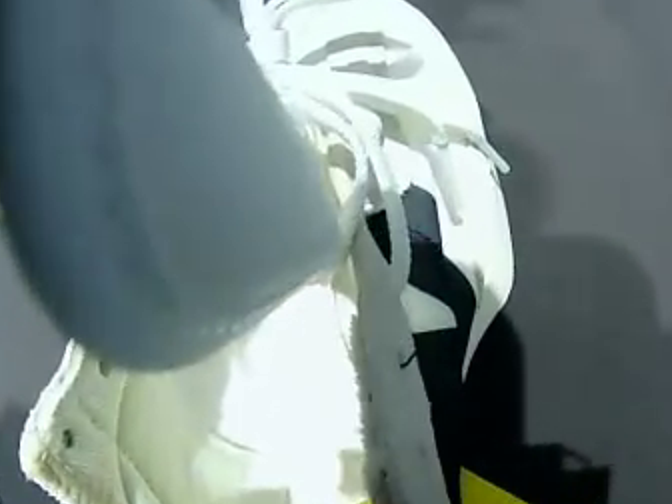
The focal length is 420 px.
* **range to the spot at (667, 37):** 15.4cm
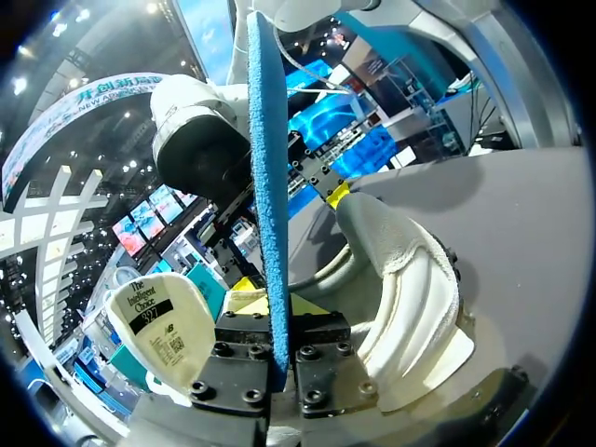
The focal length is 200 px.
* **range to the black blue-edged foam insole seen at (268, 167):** 5.8cm
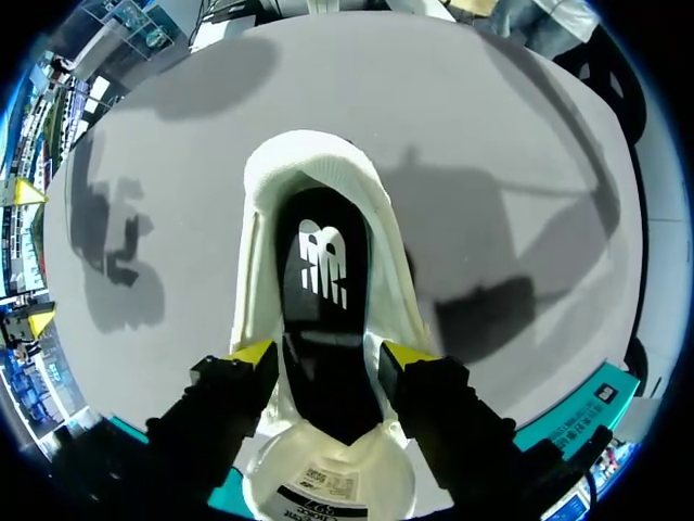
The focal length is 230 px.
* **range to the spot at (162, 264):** 19.1cm
